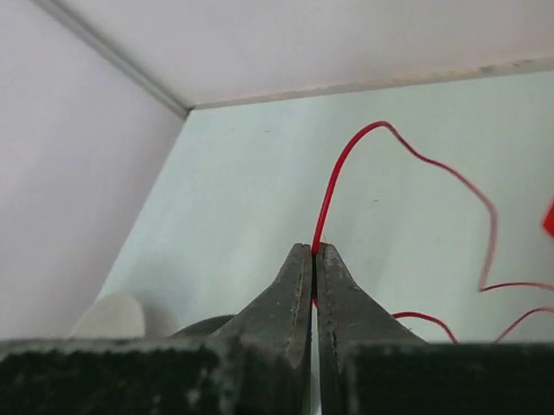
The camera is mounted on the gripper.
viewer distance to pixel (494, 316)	464mm
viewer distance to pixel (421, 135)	630mm
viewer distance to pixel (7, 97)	849mm
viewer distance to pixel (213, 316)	710mm
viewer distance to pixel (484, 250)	503mm
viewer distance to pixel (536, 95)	552mm
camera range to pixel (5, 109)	848mm
